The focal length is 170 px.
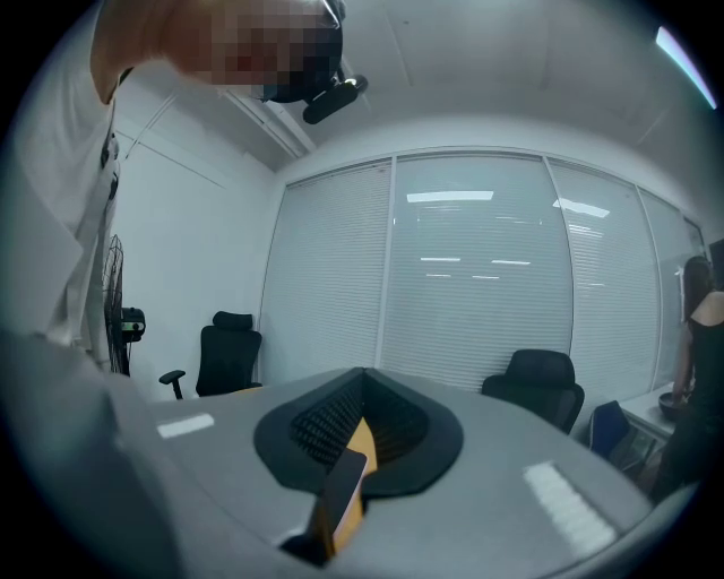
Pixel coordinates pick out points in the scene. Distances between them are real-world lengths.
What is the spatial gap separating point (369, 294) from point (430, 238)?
1.647 feet

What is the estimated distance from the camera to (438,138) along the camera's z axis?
1.012 meters

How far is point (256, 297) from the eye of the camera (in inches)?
56.09

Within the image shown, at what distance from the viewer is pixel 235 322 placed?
4.151 ft

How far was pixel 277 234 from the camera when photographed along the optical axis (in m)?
1.451

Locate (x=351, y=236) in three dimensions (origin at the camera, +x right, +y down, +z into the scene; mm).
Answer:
(-84, -338, 1153)

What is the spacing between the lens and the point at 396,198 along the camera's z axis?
1069 millimetres

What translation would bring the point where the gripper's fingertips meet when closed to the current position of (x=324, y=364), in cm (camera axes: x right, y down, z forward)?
(-26.2, 48.8, 98.2)

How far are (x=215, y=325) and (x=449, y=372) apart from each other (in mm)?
1777

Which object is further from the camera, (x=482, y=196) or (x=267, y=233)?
(x=267, y=233)

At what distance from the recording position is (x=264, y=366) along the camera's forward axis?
1.301 meters

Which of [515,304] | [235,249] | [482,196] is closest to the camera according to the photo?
[515,304]

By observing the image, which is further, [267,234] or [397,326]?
[267,234]

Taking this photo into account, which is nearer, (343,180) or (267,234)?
(343,180)

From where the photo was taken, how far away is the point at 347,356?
1.037 m

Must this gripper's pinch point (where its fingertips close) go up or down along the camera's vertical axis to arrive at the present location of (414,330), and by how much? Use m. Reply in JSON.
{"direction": "down", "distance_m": 0.200}

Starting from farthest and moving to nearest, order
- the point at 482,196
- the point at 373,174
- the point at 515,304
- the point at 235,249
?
the point at 235,249
the point at 373,174
the point at 482,196
the point at 515,304

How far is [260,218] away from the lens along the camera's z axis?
1572 millimetres

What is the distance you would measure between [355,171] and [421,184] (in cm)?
56.2

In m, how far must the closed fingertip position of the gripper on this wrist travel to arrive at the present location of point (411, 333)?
0.886

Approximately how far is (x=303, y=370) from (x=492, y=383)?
120.0 centimetres

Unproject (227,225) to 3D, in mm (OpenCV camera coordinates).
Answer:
(-1244, -552, 1278)

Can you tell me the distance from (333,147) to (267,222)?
98.8 centimetres

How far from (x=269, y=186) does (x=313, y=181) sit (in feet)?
2.208

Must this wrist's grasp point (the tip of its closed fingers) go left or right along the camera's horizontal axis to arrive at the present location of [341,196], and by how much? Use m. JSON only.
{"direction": "left", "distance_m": 0.169}

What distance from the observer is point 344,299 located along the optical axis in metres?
1.103

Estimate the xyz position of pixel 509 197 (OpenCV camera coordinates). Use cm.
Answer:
(90.0, -54.5, 78.9)
